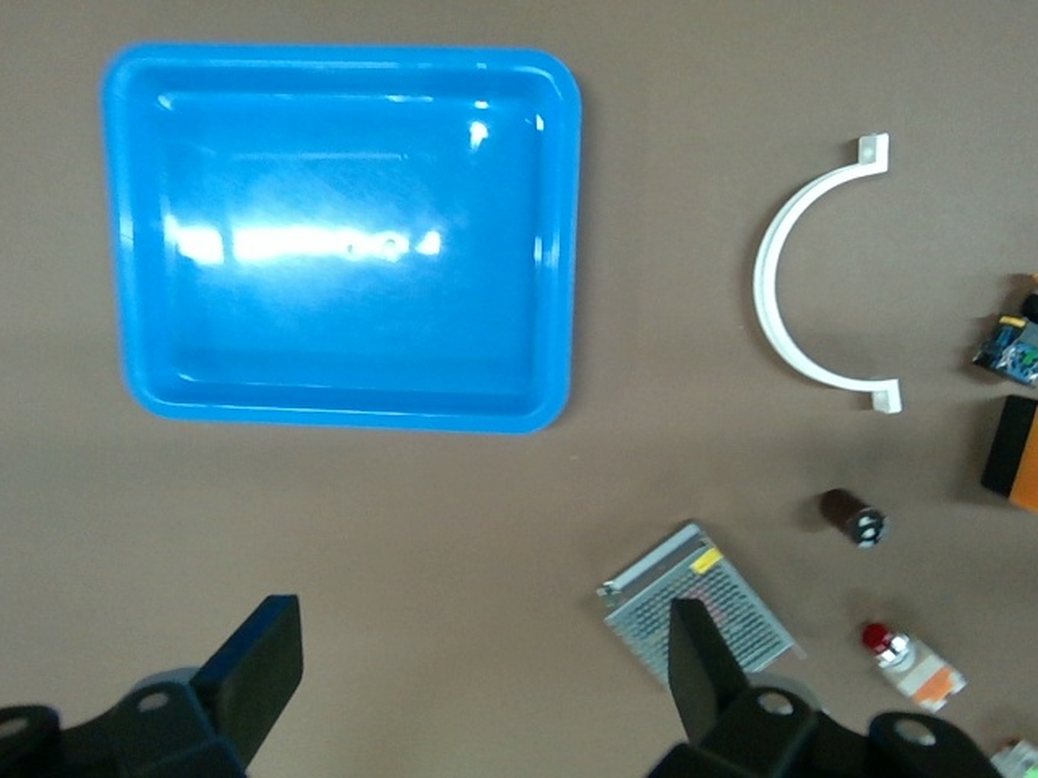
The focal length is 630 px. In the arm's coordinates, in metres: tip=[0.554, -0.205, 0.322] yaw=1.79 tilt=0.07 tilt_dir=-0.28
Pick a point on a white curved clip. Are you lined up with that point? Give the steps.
White curved clip: at (873, 146)
Spot straight below the gripper: (523, 421)
Error right in the picture ~ 0.245 m
Error up in the picture ~ 0.190 m
Picture right, in the arm's axes = (cos(yaw), sin(yaw)) = (cos(1.79), sin(1.79)) = (-0.217, 0.976)
Picture up, in the arm's axes = (-sin(yaw), cos(yaw)) = (-0.976, -0.217)
Move = error right * picture right + error up * picture up = 0.245 * (-0.217, 0.976) + 0.190 * (-0.976, -0.217) = (-0.239, 0.198) m
Target = tip + move = (0.554, -0.205) + (-0.239, 0.198) = (0.315, -0.007) m
Distance to move = sqrt((-0.239)**2 + 0.198**2) = 0.310 m
Lined up (within 0.02 m)? 0.310 >= 0.02, so no
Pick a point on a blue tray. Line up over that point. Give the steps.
Blue tray: at (344, 222)
Spot straight below the gripper: (523, 421)
Error right in the picture ~ -0.132 m
Error up in the picture ~ 0.148 m
Picture right, in the arm's axes = (cos(yaw), sin(yaw)) = (cos(1.79), sin(1.79)) = (-0.217, 0.976)
Picture up, in the arm's axes = (-sin(yaw), cos(yaw)) = (-0.976, -0.217)
Move = error right * picture right + error up * picture up = -0.132 * (-0.217, 0.976) + 0.148 * (-0.976, -0.217) = (-0.116, -0.161) m
Target = tip + move = (0.554, -0.205) + (-0.116, -0.161) = (0.438, -0.366) m
Distance to move = sqrt((-0.116)**2 + (-0.161)**2) = 0.198 m
Already lined up (within 0.02 m)? 0.198 >= 0.02, so no
